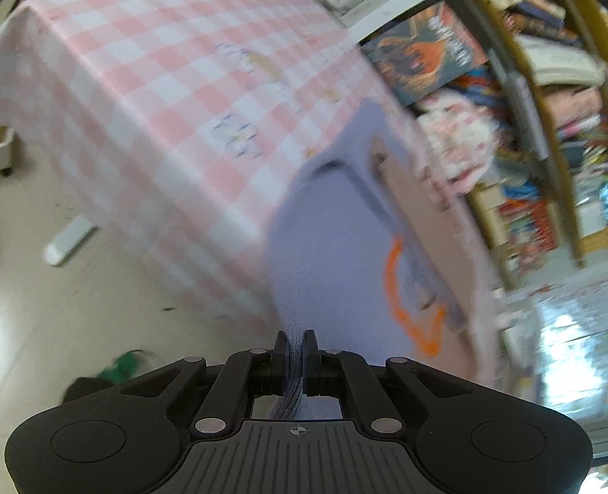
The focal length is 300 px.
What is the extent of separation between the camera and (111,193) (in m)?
0.20

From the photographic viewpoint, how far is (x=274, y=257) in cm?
19.5

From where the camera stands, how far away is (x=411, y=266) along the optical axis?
1.056 ft

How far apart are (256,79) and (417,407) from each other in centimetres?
27.7

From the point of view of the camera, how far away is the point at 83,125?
0.530ft

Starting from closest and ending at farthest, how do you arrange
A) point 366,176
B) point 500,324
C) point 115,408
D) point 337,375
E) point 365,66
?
point 115,408 → point 337,375 → point 366,176 → point 365,66 → point 500,324

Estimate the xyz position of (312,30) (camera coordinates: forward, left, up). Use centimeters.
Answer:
(39.6, -1.5, 35.4)

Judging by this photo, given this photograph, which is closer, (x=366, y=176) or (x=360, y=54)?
(x=366, y=176)

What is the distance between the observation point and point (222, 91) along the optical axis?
0.21 m

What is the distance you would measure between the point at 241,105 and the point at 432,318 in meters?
0.29

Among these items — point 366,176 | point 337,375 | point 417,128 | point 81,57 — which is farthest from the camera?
point 417,128

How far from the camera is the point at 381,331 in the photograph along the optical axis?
0.24 meters

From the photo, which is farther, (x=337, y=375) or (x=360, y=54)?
(x=360, y=54)

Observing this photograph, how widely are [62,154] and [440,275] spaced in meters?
0.44

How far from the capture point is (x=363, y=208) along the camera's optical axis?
11.54 inches

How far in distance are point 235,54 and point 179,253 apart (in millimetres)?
193

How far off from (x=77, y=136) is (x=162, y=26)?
0.12 meters

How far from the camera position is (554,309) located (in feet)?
3.78

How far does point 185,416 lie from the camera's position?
0.07m

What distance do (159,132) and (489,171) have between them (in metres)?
0.81

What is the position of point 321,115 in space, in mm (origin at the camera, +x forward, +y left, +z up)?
(304, -19, 143)

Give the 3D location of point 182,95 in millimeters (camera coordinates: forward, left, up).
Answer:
(181, 85, 109)

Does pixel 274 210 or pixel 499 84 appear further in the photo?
pixel 499 84
